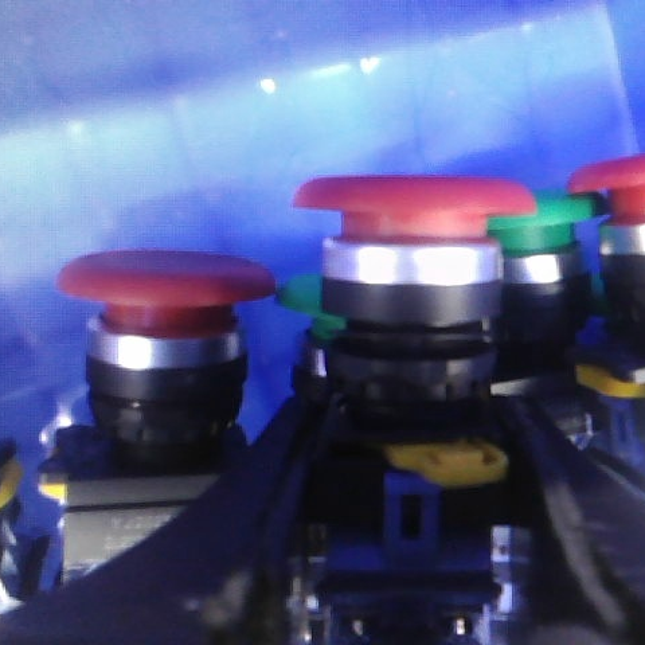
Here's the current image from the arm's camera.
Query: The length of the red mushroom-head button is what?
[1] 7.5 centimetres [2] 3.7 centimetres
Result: [2]
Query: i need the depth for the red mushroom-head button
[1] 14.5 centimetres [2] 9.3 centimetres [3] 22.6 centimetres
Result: [2]
